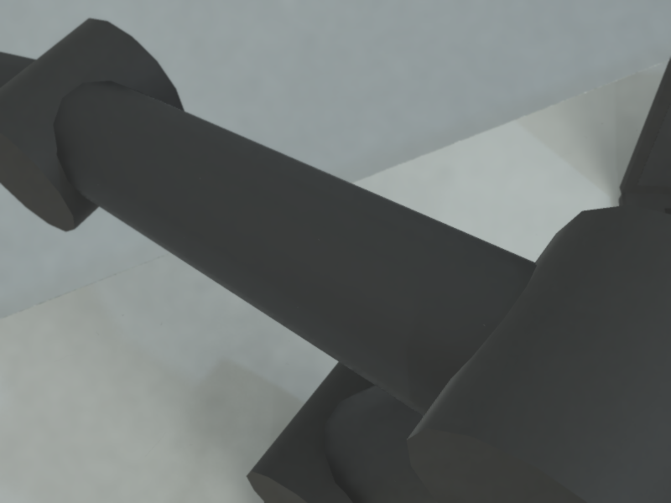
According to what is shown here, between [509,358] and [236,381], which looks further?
[236,381]

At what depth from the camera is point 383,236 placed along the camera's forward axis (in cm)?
31.1

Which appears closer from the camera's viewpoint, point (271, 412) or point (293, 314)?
point (293, 314)

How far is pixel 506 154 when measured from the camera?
71.2cm

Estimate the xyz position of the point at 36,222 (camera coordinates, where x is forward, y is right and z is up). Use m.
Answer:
(1.510, -0.523, 0.051)

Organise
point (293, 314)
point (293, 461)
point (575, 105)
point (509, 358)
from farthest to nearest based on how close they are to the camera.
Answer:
point (575, 105), point (293, 461), point (293, 314), point (509, 358)

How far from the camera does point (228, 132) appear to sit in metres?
0.41

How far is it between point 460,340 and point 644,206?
0.46 m

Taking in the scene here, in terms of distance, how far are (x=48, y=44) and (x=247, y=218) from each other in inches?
60.04

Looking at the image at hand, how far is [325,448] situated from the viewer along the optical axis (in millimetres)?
428

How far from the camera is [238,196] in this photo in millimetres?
358

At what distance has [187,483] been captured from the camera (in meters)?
0.57

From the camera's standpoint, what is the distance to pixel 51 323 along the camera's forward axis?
2.040 feet

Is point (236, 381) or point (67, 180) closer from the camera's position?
point (67, 180)

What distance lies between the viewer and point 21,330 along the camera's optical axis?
0.62 m

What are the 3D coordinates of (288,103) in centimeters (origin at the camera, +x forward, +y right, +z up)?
(166.4, -9.0, 28.5)

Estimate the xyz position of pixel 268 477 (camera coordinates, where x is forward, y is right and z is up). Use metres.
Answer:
(0.430, -0.033, -0.112)

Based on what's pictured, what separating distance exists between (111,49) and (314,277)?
0.24 meters

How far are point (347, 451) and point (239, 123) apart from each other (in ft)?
4.25

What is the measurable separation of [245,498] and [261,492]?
99mm

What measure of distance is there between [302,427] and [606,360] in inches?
9.45

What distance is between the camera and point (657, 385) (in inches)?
9.08

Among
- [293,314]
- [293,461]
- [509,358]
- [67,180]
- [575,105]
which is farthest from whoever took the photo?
[575,105]
